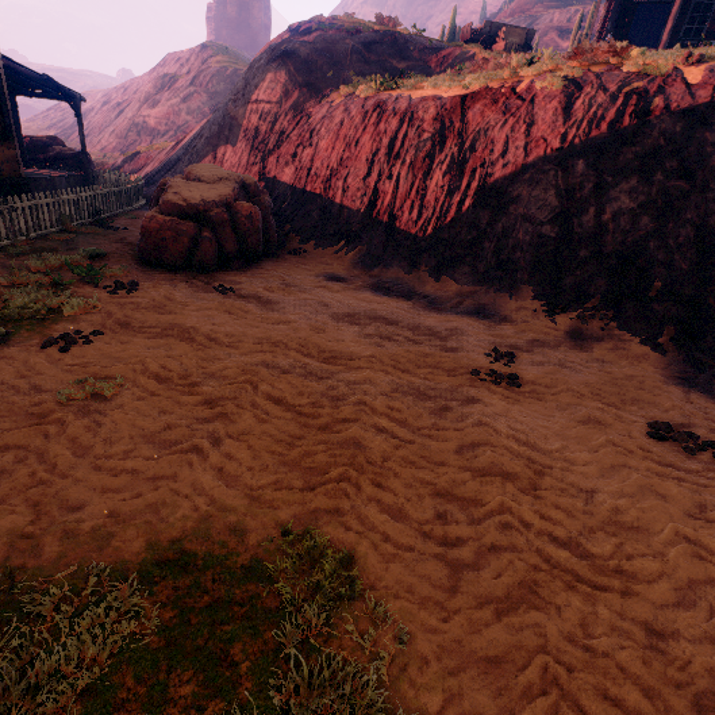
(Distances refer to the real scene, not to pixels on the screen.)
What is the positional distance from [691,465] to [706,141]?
792 centimetres

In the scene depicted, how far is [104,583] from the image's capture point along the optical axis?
8.49ft

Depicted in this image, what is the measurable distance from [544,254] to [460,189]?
294 cm

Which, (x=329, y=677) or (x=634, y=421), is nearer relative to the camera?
(x=329, y=677)

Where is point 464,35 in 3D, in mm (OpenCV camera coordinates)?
(5154, -15733, 22229)

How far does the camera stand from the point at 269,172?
52.9ft

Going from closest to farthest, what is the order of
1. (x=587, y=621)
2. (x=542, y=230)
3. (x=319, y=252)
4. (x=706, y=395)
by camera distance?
1. (x=587, y=621)
2. (x=706, y=395)
3. (x=542, y=230)
4. (x=319, y=252)

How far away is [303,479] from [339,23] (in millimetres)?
23404

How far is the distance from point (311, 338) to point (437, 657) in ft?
15.9

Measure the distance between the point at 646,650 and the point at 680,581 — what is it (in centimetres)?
78

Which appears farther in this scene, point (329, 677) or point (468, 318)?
point (468, 318)

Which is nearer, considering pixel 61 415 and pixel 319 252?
pixel 61 415

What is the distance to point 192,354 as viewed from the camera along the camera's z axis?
5.63 m

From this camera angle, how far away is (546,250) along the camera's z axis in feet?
32.7

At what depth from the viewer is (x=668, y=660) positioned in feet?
8.77

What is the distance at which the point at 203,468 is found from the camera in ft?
12.1

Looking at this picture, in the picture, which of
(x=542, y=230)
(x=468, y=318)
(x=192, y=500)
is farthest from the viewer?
(x=542, y=230)

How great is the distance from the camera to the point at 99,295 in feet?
23.9

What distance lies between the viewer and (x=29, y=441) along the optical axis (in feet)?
12.1

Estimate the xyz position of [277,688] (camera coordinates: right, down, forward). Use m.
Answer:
(-0.43, 1.75, 2.19)

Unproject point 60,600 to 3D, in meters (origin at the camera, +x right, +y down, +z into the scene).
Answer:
(-1.79, 1.46, 2.44)

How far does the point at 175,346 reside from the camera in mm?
5817

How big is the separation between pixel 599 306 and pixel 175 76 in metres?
56.5
